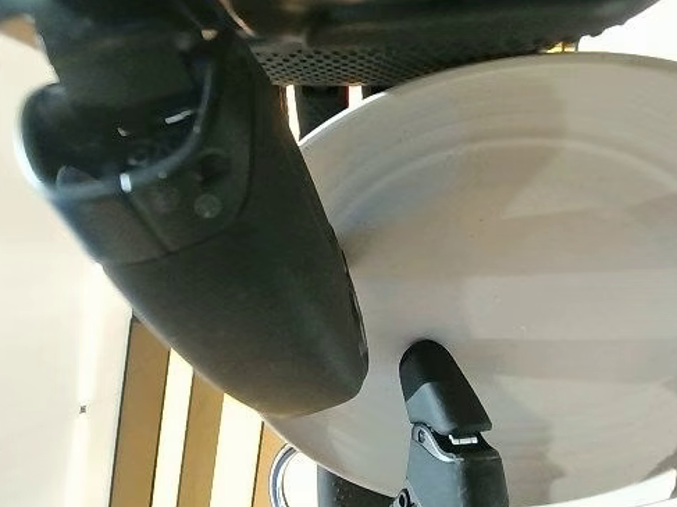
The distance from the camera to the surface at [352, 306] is 8.2 centimeters.
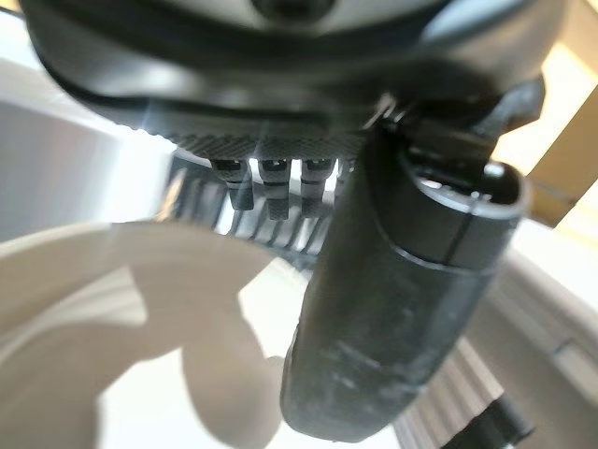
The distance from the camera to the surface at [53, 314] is 12.9 centimeters.
